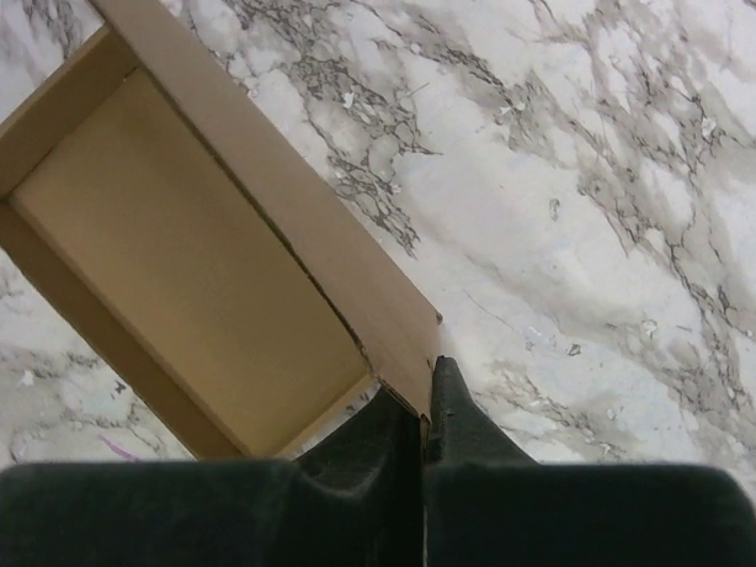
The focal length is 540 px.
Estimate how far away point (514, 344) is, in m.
0.294
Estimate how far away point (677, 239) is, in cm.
30.3
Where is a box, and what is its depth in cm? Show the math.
Pixel: (149, 200)
Edge pixels: (44, 84), (340, 410)
Apparent span = sqrt((340 - 44)^2 + (410 - 84)^2) = 440 px
Real span: about 20.9 cm
Depth = focal length * real span / apparent span = 540 * 20.9 / 440 = 25.6 cm
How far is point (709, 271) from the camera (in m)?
0.304
